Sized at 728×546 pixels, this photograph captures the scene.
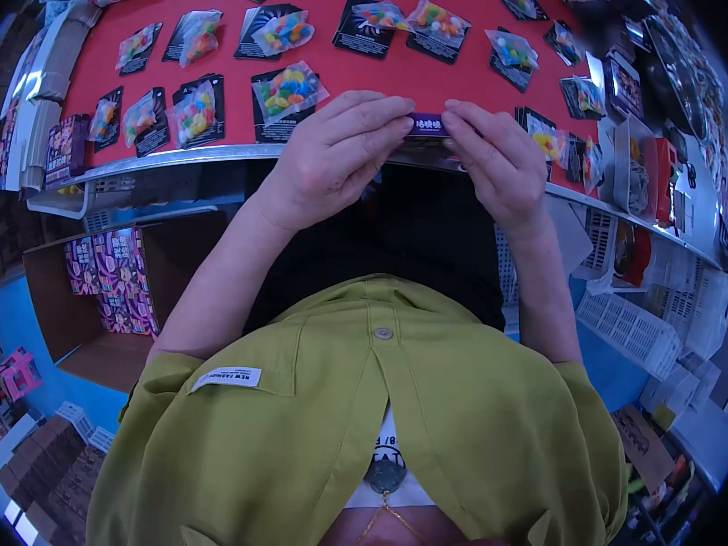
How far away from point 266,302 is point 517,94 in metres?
0.396

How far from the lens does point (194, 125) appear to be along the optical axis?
0.786ft

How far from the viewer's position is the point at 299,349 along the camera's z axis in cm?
17.5

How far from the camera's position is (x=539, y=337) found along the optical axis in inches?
10.01

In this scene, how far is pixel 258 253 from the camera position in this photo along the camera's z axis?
221 mm

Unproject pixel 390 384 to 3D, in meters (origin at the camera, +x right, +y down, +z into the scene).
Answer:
(0.017, 0.068, 0.162)

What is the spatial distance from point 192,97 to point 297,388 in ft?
1.062

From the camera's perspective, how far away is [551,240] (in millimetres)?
223

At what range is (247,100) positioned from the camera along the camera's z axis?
9.67 inches

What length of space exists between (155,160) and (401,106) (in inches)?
11.23

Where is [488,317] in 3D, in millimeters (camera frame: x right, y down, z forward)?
(177, 63, 366)

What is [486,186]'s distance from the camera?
19.8 cm

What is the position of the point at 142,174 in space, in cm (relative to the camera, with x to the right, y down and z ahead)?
(-59.8, -27.0, 54.8)

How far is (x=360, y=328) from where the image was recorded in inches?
7.77

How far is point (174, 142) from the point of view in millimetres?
249
